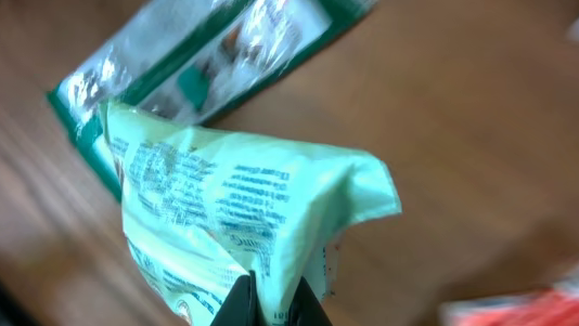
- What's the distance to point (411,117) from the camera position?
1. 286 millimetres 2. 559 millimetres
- 1.
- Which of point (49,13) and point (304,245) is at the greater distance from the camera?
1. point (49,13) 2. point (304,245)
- 1.
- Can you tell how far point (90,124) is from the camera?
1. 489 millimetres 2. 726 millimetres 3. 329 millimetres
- 3.
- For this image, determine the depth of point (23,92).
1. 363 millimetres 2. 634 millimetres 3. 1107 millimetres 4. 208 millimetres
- 1.
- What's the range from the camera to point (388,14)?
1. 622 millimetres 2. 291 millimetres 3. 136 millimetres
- 2.
